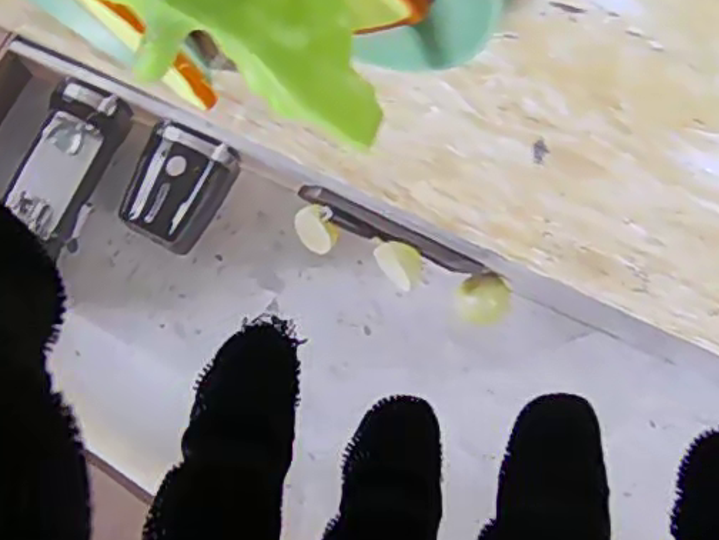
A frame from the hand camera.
Along the camera's viewing axis, point column 391, row 346 is 65.2cm out.
Along the camera's viewing axis, point column 712, row 152 is 28.6cm out.
Along the camera's viewing axis, point column 387, row 137 is 46.9cm out.
Along the camera's viewing axis, point column 475, row 9 is 24.0cm out.
Along the camera's viewing axis, point column 256, row 129 is 61.2cm out.
Along the camera's viewing axis, point column 441, row 246 is 64.4cm out.
The depth at point column 333, row 416 is 64.9cm.
